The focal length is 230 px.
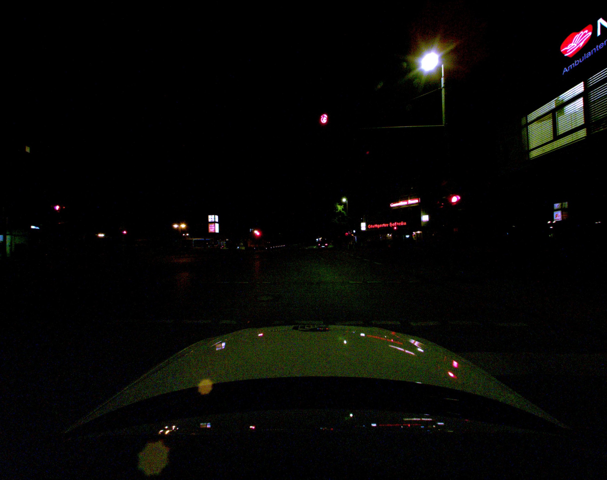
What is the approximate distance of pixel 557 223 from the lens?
1337 cm

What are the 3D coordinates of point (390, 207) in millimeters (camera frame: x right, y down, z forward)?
(13425, -5003, 36688)

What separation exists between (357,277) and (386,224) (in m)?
30.1

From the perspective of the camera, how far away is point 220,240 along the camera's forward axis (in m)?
52.9

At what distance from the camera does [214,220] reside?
30.1 meters

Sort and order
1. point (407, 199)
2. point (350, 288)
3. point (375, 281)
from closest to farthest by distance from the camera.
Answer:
point (350, 288), point (375, 281), point (407, 199)

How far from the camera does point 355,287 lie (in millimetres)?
7258

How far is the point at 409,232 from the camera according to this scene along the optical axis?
36728mm

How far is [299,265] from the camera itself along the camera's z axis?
1406 cm

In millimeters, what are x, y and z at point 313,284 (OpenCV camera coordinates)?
(216, 1576, 7993)

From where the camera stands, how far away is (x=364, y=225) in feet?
137

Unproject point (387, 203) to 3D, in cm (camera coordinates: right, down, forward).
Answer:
(1313, -565, 3729)

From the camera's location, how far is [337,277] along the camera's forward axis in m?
9.41

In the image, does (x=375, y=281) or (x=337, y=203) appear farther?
(x=337, y=203)

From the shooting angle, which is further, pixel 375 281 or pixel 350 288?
pixel 375 281

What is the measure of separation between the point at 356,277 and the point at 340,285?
1920mm

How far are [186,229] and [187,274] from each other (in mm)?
20635

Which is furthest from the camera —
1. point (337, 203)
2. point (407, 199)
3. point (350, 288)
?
point (337, 203)

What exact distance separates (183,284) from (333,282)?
5.42m

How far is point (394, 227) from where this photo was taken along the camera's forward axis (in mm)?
30516

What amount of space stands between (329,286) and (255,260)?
39.3 ft

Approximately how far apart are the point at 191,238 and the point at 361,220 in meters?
37.0

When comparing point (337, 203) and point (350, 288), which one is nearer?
point (350, 288)
